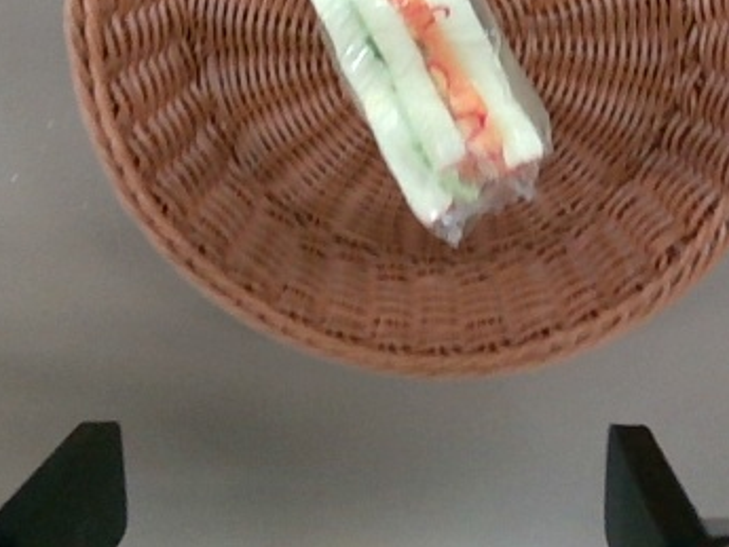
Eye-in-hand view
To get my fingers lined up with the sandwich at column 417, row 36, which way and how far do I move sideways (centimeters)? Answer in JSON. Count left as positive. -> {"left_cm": -0.8}
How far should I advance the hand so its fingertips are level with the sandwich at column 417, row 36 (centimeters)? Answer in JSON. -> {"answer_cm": 12.5}
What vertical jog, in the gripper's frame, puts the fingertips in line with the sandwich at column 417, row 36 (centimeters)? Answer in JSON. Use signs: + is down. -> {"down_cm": -7.8}
